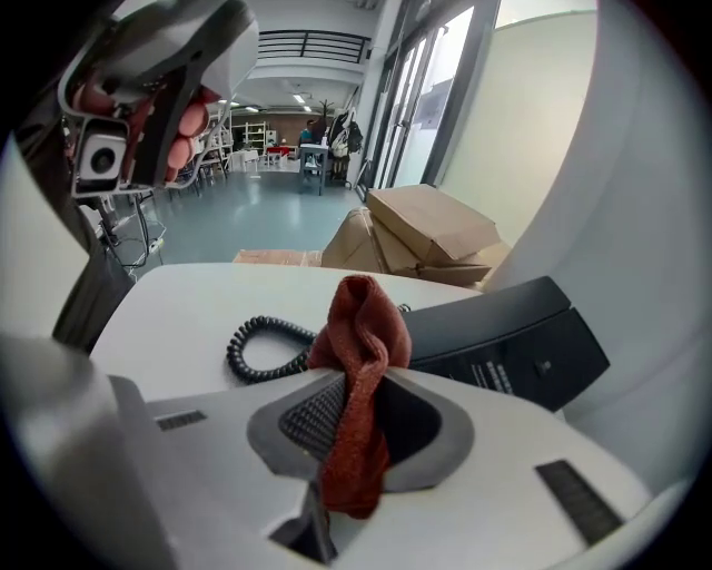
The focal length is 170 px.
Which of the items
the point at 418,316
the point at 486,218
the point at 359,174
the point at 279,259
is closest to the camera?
the point at 418,316

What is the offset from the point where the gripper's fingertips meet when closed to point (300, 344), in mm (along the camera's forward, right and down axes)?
(27, -42, -1)

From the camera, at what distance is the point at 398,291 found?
215 mm

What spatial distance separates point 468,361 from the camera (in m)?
0.106

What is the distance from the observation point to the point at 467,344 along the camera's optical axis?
11.4 centimetres

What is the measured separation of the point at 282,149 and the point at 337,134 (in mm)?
2217

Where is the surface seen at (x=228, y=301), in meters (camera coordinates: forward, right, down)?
(0.153, -0.138, 0.020)

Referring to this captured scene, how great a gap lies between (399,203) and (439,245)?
0.159 m

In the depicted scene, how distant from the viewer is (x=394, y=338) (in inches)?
4.06

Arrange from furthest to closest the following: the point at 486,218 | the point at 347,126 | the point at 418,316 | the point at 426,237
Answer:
1. the point at 347,126
2. the point at 486,218
3. the point at 426,237
4. the point at 418,316

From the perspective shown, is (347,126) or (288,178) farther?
(288,178)

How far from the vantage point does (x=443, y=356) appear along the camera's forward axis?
114 millimetres

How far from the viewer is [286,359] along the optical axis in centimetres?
12.4

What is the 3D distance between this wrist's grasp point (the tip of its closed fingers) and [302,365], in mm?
35

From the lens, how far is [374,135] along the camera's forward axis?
222.2 centimetres

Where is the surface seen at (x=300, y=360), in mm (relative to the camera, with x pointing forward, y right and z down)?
(114, -42, 57)

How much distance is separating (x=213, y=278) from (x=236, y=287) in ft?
0.132

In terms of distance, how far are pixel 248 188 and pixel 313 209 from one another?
1548 millimetres

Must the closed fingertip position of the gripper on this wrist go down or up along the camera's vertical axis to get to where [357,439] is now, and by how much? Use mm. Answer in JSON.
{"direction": "down", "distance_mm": 35}

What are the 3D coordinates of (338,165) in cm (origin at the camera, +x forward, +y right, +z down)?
(256.8, -33.9, -204.3)

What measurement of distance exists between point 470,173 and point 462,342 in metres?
1.054

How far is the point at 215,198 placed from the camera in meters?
2.114

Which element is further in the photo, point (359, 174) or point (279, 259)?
point (359, 174)

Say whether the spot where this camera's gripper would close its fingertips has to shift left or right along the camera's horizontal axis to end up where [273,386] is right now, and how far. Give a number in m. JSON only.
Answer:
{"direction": "left", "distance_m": 0.032}

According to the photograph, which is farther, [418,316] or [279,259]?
[279,259]

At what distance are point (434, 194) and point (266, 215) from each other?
213.0cm

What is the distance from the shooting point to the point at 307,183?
2443 millimetres
